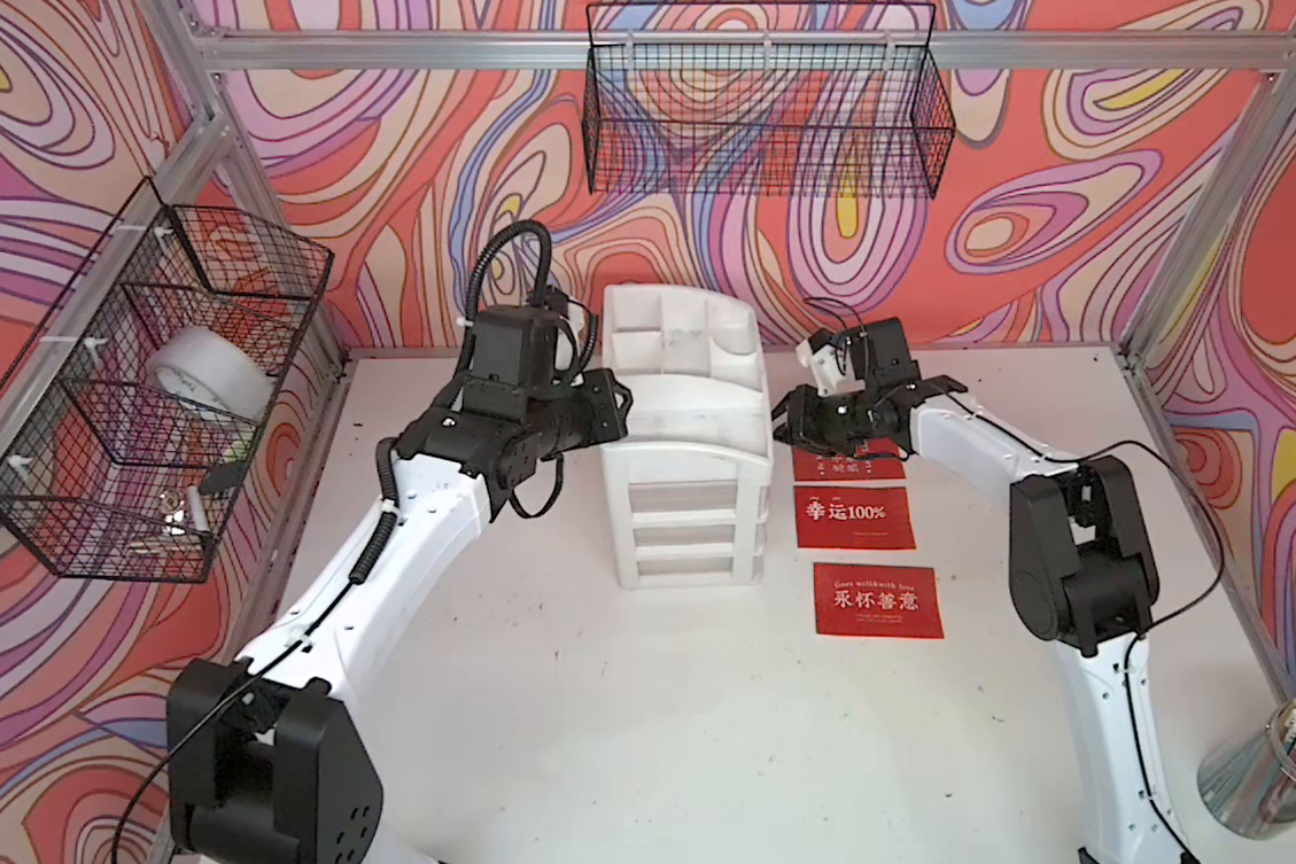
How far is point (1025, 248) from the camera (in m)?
1.148
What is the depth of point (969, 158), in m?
1.033
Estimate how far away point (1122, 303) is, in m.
1.220
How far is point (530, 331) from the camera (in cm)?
63.5
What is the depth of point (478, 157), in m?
1.037
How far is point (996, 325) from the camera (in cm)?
125.6
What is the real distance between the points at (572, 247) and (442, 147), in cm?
20.6
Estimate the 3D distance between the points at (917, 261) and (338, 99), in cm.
75.8
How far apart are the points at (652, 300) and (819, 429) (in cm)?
23.8
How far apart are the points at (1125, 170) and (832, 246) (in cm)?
37.2
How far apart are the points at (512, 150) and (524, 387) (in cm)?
51.5
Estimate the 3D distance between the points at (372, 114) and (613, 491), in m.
0.546
